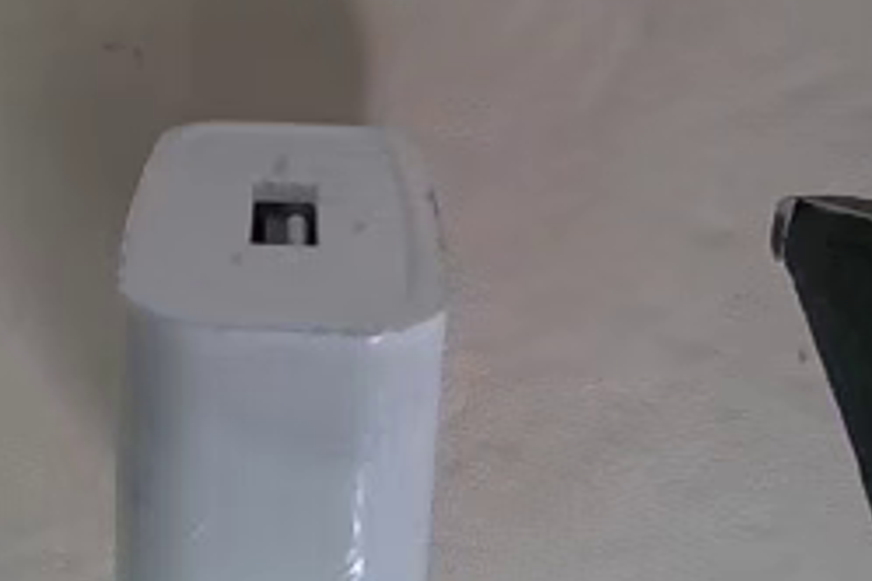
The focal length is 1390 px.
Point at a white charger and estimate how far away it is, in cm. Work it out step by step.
Pixel: (278, 271)
Opposite edges: (119, 492), (428, 497)
Apparent size = sqrt((428 - 119)^2 + (497 - 492)^2) = 309 px
Real size: about 2.1 cm
Distance from the camera = focal length * real size / apparent size = 1390 * 2.1 / 309 = 9.4 cm
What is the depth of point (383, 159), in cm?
10.9
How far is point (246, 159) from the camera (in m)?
0.111
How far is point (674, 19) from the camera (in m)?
0.123
